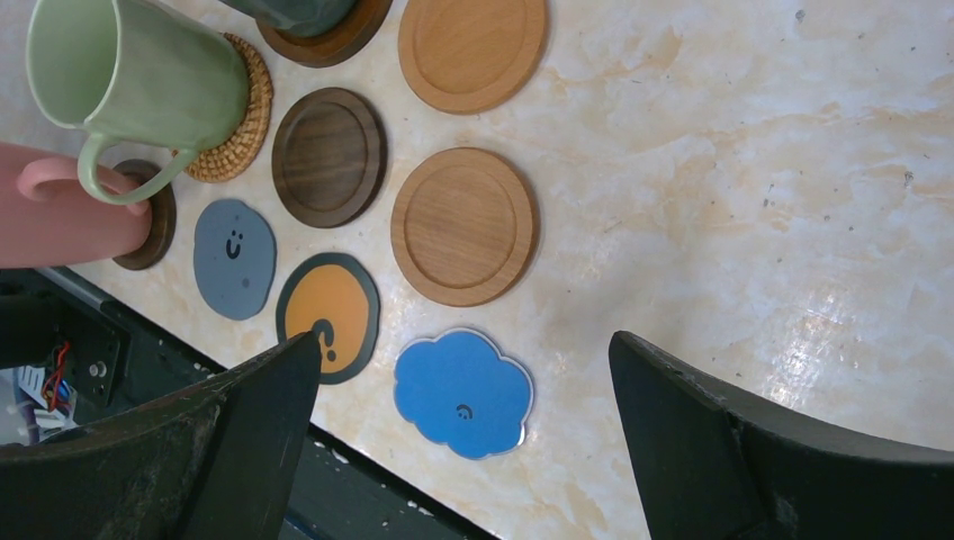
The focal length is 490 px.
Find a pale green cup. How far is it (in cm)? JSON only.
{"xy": [137, 75], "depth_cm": 26.3}
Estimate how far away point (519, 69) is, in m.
0.26
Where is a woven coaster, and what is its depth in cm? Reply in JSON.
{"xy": [223, 162], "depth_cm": 34.8}
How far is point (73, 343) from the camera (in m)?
0.42
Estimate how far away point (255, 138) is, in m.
0.34
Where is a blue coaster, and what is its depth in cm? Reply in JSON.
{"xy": [465, 387], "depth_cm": 28.3}
